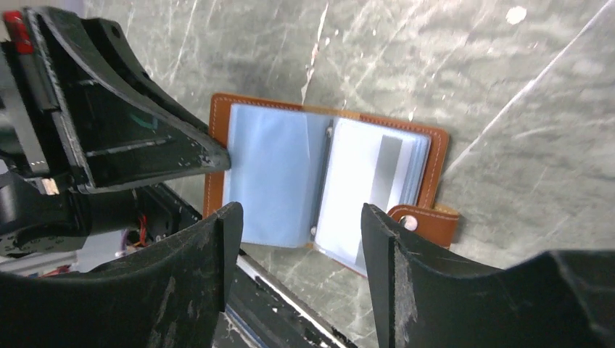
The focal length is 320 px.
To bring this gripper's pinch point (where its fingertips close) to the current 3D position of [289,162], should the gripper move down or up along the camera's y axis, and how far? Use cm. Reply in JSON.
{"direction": "up", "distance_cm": 2.5}

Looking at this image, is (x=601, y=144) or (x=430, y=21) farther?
(x=430, y=21)

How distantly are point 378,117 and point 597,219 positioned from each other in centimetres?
11.7

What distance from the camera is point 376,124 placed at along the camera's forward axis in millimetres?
191

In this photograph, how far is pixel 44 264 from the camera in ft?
1.85

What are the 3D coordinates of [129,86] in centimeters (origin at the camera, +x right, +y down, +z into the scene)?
(-10.8, -5.1, 18.4)

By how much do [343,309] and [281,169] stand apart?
0.372 feet

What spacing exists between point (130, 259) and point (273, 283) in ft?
0.67

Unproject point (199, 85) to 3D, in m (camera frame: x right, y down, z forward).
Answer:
(-0.117, -0.088, 0.320)

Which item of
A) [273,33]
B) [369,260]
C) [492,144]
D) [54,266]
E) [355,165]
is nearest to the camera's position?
[369,260]

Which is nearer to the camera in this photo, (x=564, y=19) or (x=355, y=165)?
(x=564, y=19)

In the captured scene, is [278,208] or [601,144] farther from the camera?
[278,208]

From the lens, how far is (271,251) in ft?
0.89

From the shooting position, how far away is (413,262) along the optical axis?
0.247ft

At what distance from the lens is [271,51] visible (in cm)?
25.3

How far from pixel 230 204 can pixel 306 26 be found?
0.494 ft

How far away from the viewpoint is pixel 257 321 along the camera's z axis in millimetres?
292

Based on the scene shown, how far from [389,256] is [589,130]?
116mm

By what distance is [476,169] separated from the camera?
166mm

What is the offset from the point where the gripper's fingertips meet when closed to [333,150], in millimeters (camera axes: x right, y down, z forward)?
(19, -33, 58)

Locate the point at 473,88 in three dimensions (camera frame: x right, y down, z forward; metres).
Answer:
(0.084, -0.044, 0.164)

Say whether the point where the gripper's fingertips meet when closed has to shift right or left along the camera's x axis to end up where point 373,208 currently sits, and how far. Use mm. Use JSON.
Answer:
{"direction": "right", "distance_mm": 31}

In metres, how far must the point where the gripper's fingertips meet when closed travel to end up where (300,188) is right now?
0.06

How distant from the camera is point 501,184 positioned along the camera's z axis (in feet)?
0.52

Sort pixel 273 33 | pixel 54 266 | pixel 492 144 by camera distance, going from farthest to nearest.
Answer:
pixel 54 266
pixel 273 33
pixel 492 144

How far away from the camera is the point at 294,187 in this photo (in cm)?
21.2
